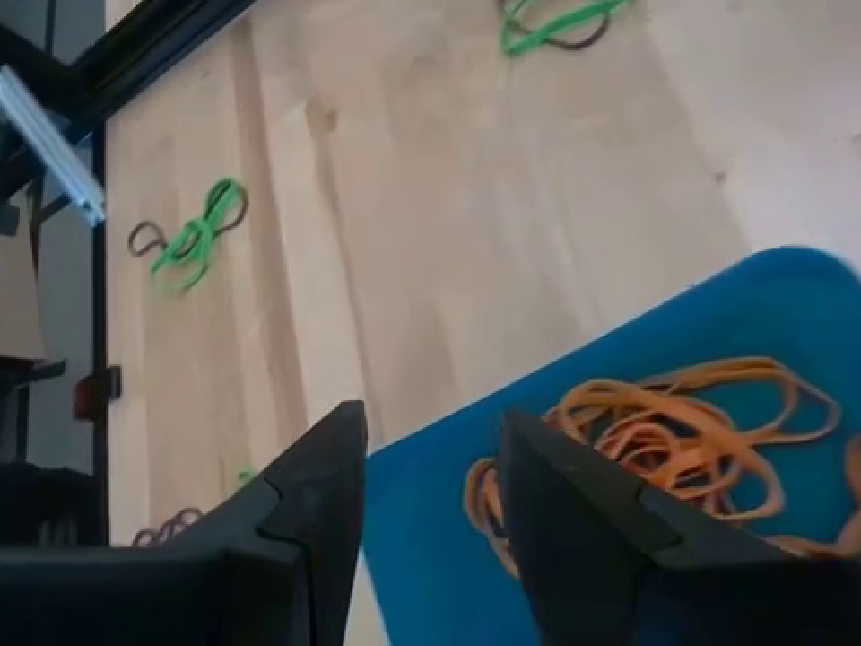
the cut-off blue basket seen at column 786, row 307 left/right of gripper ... right
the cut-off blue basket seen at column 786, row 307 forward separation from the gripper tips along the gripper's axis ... 4 inches
